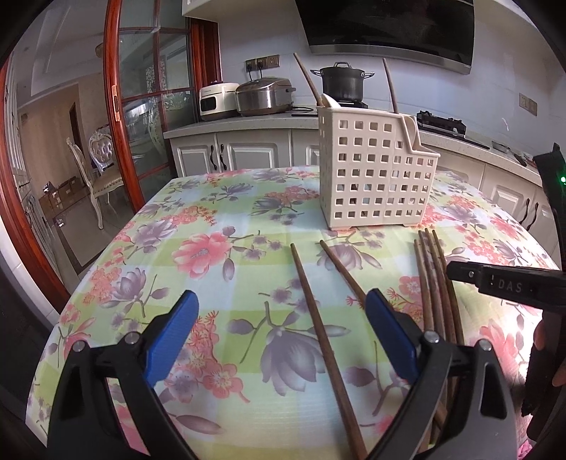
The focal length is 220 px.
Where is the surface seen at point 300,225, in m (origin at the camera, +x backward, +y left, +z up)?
(-0.288, -0.025, 0.010)

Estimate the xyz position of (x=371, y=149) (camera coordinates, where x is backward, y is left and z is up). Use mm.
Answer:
(-210, -96, 91)

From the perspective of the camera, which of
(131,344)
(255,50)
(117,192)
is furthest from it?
(117,192)

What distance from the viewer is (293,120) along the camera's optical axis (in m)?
0.719

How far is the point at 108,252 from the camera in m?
0.259

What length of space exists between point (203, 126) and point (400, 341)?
1.085 m

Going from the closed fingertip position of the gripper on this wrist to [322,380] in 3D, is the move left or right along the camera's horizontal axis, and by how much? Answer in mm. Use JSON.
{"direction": "right", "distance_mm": 28}

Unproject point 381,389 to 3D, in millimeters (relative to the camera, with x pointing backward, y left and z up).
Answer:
(-112, -70, -109)

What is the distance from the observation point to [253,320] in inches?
6.77

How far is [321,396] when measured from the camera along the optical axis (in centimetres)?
11.5

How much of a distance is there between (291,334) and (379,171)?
0.193m

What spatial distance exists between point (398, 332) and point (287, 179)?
1.270 feet

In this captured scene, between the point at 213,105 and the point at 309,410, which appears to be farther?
the point at 213,105

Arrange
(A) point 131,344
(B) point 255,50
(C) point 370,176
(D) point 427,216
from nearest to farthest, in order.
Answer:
(A) point 131,344
(C) point 370,176
(D) point 427,216
(B) point 255,50

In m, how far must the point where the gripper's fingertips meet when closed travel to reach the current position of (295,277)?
0.082

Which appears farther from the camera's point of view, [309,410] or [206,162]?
[206,162]

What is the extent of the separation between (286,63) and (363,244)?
136.4 centimetres

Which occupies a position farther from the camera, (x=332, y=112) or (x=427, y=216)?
(x=427, y=216)

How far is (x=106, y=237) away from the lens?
1683mm

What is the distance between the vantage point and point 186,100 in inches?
49.90

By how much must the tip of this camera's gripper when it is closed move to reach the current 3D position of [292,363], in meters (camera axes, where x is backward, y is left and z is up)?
(-0.008, -0.008, -0.060)

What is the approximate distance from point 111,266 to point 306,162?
0.741 metres

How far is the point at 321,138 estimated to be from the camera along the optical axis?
0.857ft

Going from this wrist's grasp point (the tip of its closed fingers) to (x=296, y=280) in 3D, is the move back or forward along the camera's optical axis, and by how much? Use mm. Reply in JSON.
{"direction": "forward", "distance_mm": 78}

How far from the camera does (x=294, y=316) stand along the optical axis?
0.572 ft

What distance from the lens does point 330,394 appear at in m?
0.116

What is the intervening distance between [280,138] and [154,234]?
0.658m
